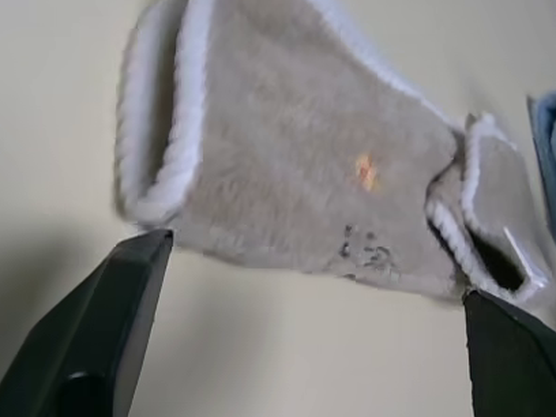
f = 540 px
Pixel [123, 82] is less than 10 inches from camera, true? Answer: yes
How far away from the viewer does pixel [78, 365] sit, in inches? Answer: about 3.5 inches
Work out which of pixel [62, 409] and pixel [97, 255] is closer to the camera. Answer: pixel [62, 409]
